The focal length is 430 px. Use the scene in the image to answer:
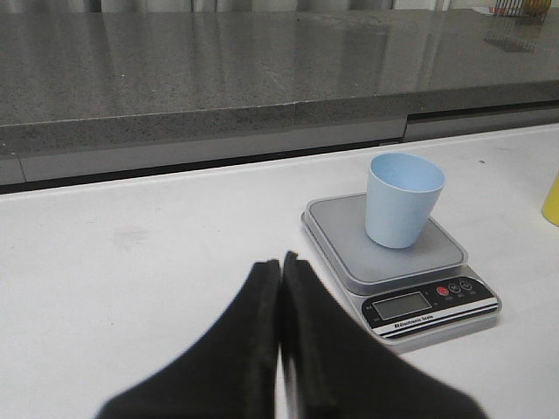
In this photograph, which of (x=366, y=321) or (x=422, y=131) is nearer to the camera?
(x=366, y=321)

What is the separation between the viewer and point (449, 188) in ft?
2.105

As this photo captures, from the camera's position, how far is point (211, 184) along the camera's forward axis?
0.612m

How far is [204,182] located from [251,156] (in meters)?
0.094

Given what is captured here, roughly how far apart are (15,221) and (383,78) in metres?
0.595

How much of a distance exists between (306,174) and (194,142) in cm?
17.3

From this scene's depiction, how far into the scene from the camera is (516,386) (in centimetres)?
37.7

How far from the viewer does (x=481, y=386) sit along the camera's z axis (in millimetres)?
375

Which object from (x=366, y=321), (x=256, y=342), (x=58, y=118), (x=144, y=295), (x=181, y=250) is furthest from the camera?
(x=58, y=118)

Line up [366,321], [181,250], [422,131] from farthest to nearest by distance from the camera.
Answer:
[422,131], [181,250], [366,321]

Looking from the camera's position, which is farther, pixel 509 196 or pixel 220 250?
pixel 509 196

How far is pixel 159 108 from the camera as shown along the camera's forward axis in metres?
0.583

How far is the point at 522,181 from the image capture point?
673 mm

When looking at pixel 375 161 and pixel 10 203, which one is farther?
pixel 10 203

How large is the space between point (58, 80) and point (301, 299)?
66.9cm

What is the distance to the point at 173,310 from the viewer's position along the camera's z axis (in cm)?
42.3

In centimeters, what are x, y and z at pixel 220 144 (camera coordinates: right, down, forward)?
(-8.9, -6.8, 63.9)

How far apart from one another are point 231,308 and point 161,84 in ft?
2.033

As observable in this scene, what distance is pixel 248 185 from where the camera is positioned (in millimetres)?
615

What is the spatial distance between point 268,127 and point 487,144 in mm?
412

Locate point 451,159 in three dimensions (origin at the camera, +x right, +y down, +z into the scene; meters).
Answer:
(0.286, -0.052, 0.721)

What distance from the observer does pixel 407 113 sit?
0.717 m

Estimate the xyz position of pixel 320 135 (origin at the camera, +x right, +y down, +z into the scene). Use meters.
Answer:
(0.066, -0.088, 0.695)
